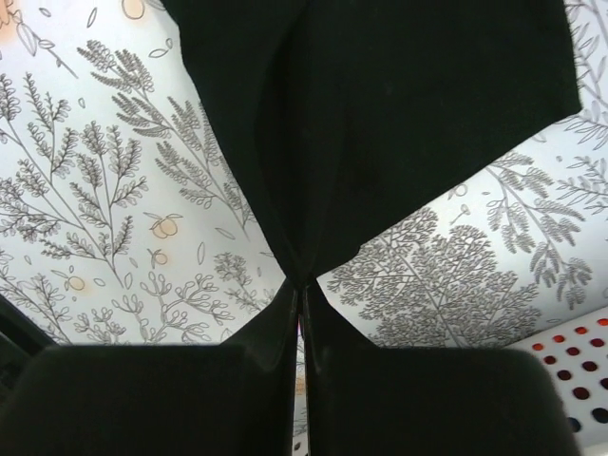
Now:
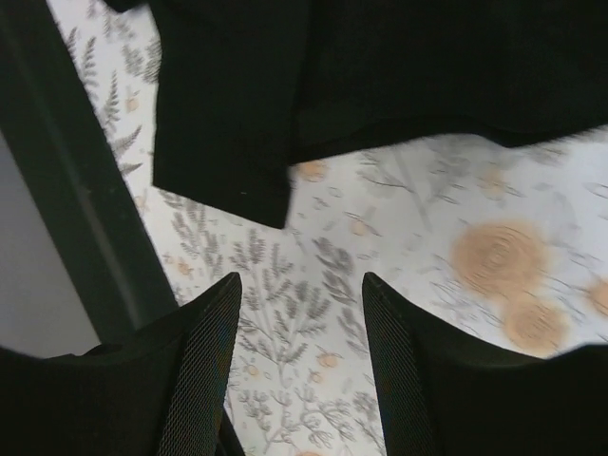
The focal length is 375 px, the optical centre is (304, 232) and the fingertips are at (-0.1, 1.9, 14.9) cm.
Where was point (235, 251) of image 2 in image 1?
out of view
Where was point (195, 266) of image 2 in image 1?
out of view
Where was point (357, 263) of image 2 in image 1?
[152, 66]
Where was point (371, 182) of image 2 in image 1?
out of view
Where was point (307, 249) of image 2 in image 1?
[75, 68]
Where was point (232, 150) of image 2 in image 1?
out of view
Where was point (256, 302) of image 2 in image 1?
[40, 181]
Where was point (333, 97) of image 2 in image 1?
out of view
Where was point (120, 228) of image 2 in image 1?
out of view
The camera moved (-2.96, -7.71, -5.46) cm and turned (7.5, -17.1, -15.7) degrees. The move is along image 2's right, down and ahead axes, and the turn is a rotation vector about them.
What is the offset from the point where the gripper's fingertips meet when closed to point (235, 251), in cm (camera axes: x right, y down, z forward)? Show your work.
In image 1: out of view, so can't triangulate
Depth by eye ≈ 26.8 cm
Right of the camera = (x - centre x) * depth / focal length = (235 - 304) * 26.8 / 375 = -4.9 cm
Down from the camera = (y - centre y) * depth / focal length = (251 - 232) * 26.8 / 375 = 1.4 cm
From the fingertips = (right, down, depth) - fingertips = (-4.9, 1.4, 26.8) - (-0.1, 1.9, 14.9) = (-4.8, -0.5, 11.9) cm
If I closed now, would that point be between the fingertips? no
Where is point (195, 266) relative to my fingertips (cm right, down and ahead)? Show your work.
In image 1: out of view, so can't triangulate
Depth by eye ≈ 28.7 cm
Right of the camera = (x - centre x) * depth / focal length = (195 - 304) * 28.7 / 375 = -8.3 cm
Down from the camera = (y - centre y) * depth / focal length = (266 - 232) * 28.7 / 375 = 2.6 cm
From the fingertips = (right, down, depth) - fingertips = (-8.3, 2.6, 28.7) - (-0.1, 1.9, 14.9) = (-8.2, 0.7, 13.8) cm
If I closed now, would that point be between the fingertips? no
